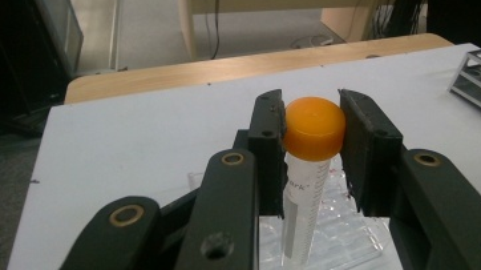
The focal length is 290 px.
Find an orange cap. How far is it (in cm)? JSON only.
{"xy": [314, 129], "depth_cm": 9.1}
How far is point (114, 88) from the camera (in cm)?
43.9
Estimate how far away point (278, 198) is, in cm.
8.2
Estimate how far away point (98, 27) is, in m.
2.017
